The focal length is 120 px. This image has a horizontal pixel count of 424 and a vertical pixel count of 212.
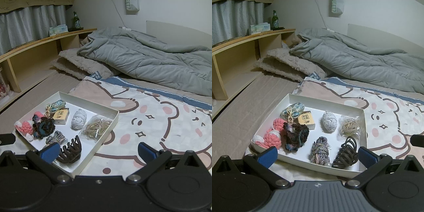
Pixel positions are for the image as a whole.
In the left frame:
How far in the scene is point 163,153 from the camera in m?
0.08

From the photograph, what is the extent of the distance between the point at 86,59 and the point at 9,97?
0.58 meters

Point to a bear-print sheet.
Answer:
[162,123]

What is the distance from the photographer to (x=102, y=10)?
1.04 meters

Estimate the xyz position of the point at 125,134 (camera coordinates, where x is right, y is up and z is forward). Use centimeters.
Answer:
(6.4, -9.6, 39.7)

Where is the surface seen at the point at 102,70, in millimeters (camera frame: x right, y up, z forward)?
(-21, 234, 770)

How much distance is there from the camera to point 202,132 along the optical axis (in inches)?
14.16

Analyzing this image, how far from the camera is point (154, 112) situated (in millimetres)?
469

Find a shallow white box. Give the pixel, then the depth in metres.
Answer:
(86,102), 0.496 metres

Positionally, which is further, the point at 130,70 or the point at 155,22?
the point at 155,22

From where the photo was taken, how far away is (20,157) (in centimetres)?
6.9

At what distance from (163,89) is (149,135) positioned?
14.55 inches

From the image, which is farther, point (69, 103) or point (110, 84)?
point (110, 84)

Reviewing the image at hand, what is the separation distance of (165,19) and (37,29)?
48.12 inches

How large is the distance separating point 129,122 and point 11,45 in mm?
1098

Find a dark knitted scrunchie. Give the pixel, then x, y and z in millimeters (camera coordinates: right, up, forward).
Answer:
(44,127), at (-210, -71, 374)

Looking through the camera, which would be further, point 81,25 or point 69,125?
point 81,25

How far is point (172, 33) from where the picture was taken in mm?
869

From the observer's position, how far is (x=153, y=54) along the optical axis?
0.77 m

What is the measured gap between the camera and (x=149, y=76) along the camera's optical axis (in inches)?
27.50
